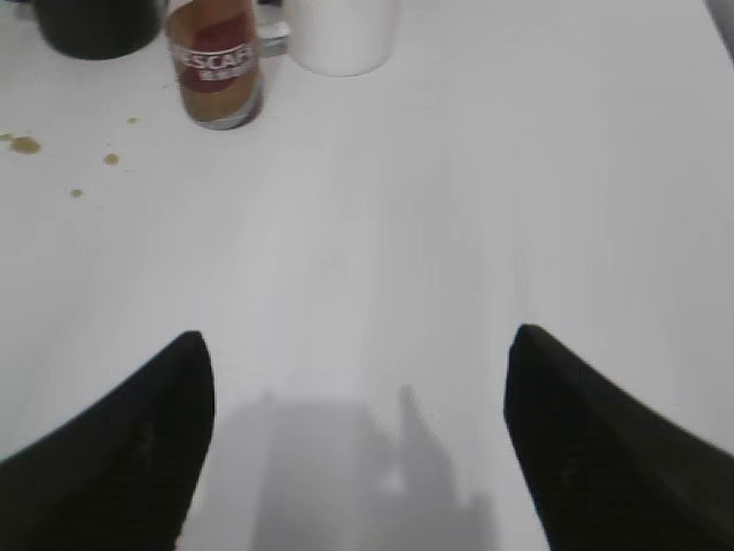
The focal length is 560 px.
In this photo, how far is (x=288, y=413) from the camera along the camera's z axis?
0.27m

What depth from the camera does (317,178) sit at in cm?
36.3

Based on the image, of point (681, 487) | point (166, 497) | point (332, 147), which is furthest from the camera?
point (332, 147)

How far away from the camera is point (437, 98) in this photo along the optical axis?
16.32 inches

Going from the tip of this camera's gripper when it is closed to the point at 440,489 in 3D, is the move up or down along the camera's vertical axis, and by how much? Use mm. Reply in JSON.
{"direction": "down", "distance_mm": 81}

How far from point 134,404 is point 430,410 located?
8.24 inches

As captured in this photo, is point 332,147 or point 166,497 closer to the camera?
point 166,497

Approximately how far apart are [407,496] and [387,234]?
0.15 meters

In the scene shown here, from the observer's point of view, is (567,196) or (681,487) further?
(567,196)

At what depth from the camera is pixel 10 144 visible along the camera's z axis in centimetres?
36.6

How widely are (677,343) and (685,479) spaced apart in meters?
0.27

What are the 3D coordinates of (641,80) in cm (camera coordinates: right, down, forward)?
(21.0, -13.4, 43.7)

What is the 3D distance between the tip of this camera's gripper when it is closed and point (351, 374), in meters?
0.17

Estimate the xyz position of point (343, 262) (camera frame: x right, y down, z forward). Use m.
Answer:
(-0.015, 0.004, 0.326)

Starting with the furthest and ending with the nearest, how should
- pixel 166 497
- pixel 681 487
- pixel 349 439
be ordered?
pixel 349 439
pixel 166 497
pixel 681 487

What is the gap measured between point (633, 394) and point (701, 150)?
0.20 m

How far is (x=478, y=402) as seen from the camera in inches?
11.11

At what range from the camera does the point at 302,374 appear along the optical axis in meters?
0.28

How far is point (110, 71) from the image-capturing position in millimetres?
412

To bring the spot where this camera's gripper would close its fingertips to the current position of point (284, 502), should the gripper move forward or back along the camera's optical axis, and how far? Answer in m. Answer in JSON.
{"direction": "forward", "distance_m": 0.130}

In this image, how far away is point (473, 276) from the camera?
325 millimetres

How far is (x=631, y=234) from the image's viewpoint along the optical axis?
1.147 ft

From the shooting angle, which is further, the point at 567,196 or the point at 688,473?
the point at 567,196

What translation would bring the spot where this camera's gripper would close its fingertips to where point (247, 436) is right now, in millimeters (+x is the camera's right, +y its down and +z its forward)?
(-57, 60, 145)

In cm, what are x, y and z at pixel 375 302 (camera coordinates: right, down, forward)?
(0.3, 2.7, 31.2)

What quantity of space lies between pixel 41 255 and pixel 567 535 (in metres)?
0.31

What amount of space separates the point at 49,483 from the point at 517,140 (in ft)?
1.21
